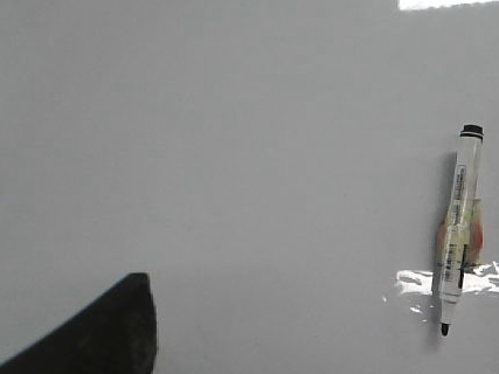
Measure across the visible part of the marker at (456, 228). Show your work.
True span ≈ 13.6 cm
Edges: (443, 334), (469, 125)
Span in pixels = √((469 - 443)² + (334 - 125)²) = 211 px
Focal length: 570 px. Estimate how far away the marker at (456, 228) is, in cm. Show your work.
Distance = focal length · true span / span in pixels = 570 · 13.6 / 211 = 36.7 cm
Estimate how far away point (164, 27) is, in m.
0.437
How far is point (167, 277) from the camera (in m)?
0.396
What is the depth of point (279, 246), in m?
0.398
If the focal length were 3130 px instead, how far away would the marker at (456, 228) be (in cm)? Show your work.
Distance = focal length · true span / span in pixels = 3130 · 13.6 / 211 = 201.7 cm
